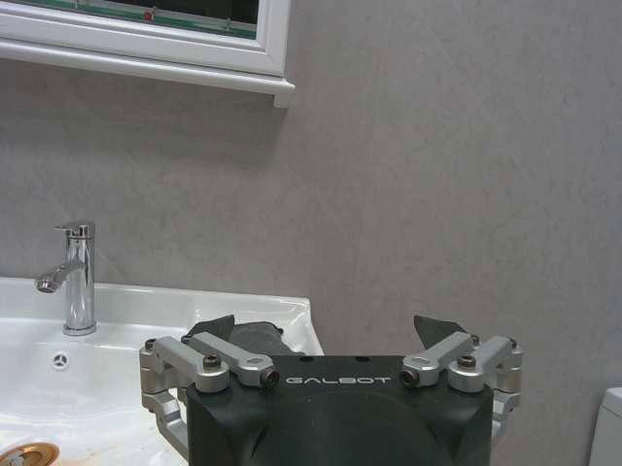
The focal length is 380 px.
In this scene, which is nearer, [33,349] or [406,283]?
[33,349]

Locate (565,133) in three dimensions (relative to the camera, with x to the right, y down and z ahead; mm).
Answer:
(547, -216, 793)

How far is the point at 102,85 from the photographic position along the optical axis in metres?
0.684

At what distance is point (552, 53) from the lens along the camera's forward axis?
77.1cm

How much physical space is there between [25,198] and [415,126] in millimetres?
751

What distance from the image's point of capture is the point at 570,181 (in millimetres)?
805

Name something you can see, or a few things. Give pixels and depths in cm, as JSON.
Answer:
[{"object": "towel", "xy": [250, 335], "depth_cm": 60.0}]

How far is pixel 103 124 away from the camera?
691 mm

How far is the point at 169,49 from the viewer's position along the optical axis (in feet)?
1.918

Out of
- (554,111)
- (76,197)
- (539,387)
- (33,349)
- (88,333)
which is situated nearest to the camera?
(33,349)

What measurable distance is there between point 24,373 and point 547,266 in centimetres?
100.5

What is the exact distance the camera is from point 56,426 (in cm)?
57.5

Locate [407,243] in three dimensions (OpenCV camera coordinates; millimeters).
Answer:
(209, 15, 783)

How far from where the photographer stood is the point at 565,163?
2.625ft

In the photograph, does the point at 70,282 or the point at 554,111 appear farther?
the point at 554,111

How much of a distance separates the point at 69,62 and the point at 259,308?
1.691 ft

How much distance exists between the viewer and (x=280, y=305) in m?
0.742

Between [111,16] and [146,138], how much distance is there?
0.198 meters
